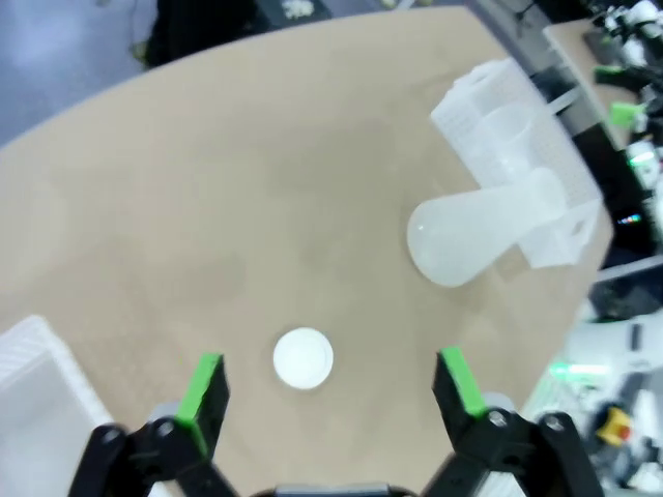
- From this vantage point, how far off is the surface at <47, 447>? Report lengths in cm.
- Roughly 21.1 cm
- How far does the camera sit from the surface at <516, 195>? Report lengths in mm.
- Roughly 295 mm
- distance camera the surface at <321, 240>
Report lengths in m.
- Roughly 0.367 m
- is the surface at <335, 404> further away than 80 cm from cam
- No
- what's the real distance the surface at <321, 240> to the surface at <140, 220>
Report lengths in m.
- Roughly 0.172 m
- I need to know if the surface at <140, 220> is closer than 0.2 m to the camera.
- No
